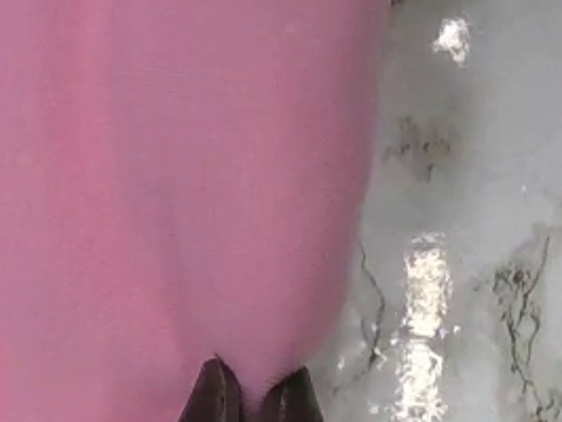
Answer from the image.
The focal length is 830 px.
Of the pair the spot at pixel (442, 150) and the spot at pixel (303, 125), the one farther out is the spot at pixel (442, 150).
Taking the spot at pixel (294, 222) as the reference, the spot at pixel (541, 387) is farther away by 3 inches.
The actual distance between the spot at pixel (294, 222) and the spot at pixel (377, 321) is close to 3 inches.
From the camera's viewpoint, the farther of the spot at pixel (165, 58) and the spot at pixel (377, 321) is the spot at pixel (377, 321).
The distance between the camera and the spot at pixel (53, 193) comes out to 7 inches.
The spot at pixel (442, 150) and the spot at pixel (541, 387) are 3 inches apart.
